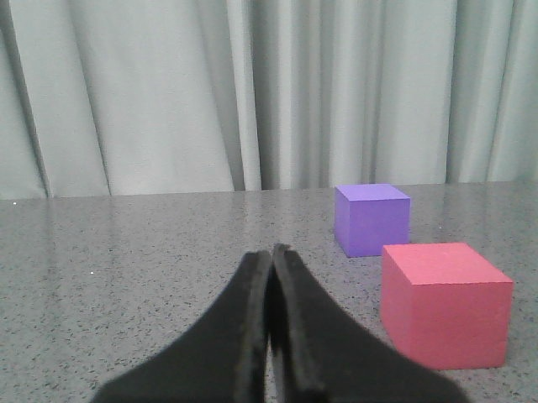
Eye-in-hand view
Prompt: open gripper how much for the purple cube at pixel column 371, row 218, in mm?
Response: Looks like 80 mm.

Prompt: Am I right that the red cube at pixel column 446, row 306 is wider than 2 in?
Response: Yes.

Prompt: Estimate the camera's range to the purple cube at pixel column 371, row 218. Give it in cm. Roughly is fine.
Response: I'd estimate 41 cm.

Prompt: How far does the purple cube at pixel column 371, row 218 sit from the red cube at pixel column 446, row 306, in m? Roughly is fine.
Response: Roughly 0.17 m.

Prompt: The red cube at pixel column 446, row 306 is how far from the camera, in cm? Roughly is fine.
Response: Somewhere near 24 cm.

